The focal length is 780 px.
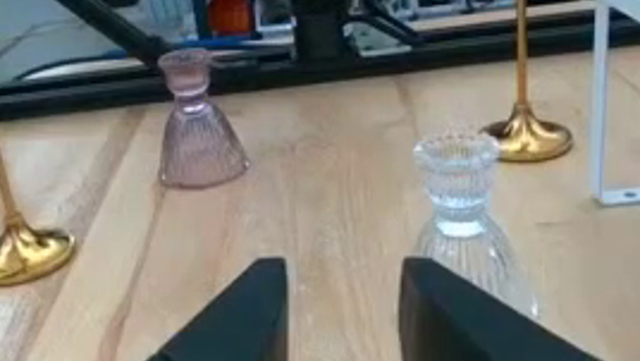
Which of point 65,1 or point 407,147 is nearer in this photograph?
point 407,147

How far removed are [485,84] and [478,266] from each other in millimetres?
352

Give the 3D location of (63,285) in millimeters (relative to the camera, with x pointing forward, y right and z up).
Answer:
(452, -153, -62)

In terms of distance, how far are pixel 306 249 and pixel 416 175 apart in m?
0.113

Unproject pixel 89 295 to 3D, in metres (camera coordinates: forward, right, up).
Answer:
(0.441, -0.134, -0.066)

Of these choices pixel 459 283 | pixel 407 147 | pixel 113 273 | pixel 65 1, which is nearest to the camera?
pixel 459 283

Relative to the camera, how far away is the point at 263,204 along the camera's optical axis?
1.716 feet

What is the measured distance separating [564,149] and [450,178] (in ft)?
0.745

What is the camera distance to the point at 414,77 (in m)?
0.727

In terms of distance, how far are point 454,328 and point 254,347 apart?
2.2 cm

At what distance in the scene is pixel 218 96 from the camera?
740 mm

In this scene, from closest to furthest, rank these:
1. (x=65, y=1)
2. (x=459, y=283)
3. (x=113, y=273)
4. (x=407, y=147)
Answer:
(x=459, y=283), (x=113, y=273), (x=407, y=147), (x=65, y=1)

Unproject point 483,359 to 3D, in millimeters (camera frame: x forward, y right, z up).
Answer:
(76, 16, -17)

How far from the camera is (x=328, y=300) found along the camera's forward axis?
0.413m

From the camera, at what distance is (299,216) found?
50.4 centimetres

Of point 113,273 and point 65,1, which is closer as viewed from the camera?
point 113,273

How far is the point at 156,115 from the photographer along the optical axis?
2.332 feet

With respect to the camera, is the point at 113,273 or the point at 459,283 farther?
the point at 113,273

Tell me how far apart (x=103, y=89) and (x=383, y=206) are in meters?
0.363

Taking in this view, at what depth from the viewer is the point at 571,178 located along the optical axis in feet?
1.680

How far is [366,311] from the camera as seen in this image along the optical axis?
40.1 centimetres

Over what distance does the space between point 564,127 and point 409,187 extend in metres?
0.135

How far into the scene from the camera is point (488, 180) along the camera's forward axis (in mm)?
352
